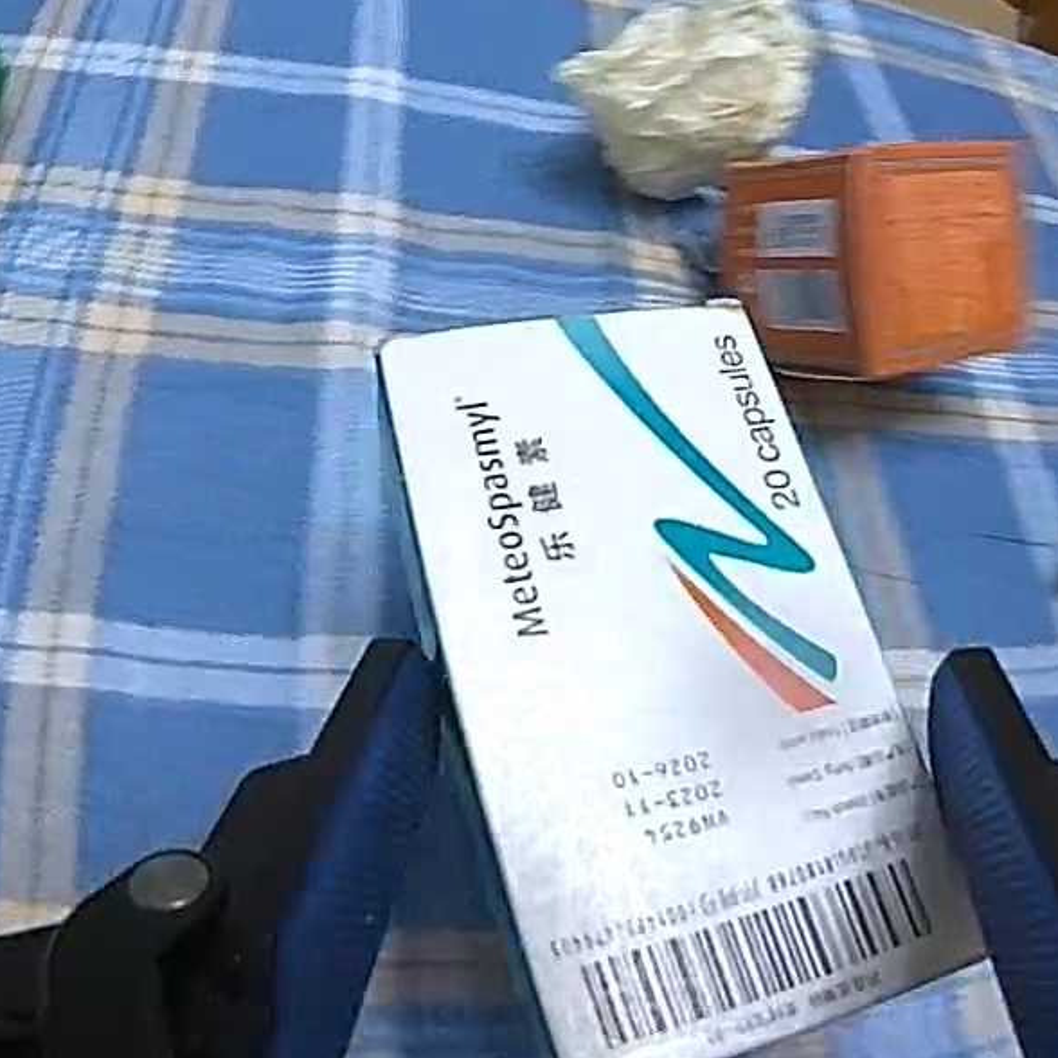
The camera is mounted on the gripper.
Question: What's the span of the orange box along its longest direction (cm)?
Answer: 6.3 centimetres

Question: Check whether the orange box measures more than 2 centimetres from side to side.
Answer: yes

